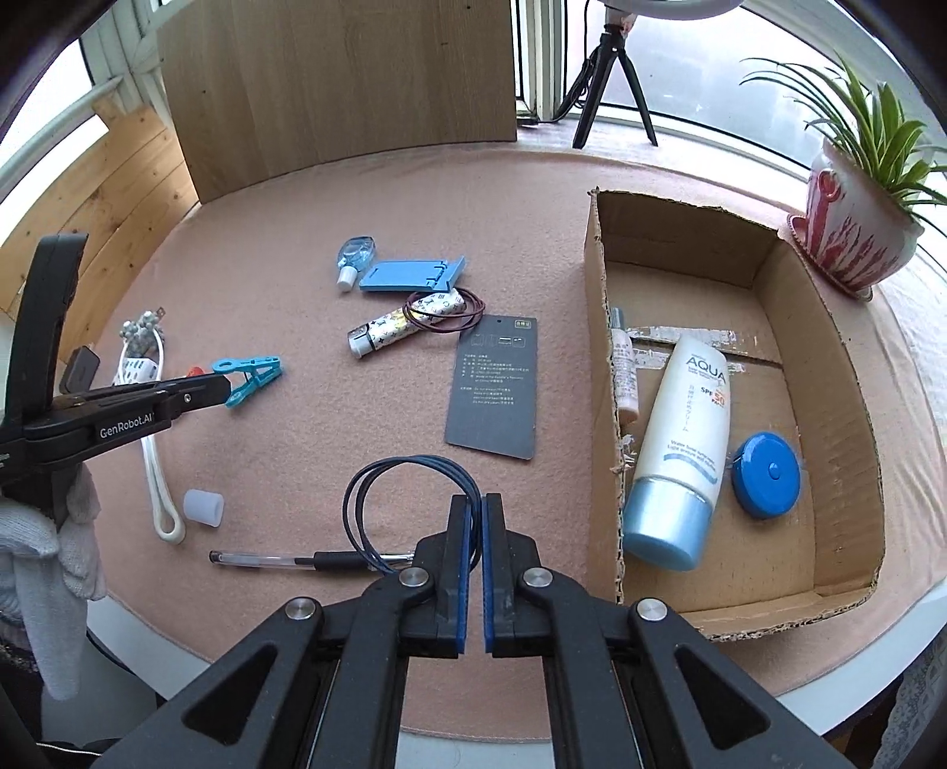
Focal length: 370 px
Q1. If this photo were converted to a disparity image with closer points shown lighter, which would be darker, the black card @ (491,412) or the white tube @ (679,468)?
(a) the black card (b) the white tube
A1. a

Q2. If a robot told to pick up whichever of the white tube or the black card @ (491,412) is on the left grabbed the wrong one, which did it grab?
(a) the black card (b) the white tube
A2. b

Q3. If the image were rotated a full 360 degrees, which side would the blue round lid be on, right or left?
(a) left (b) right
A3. b

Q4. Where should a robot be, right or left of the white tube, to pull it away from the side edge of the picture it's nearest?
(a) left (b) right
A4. a

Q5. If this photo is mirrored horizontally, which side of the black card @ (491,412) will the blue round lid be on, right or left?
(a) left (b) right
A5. a

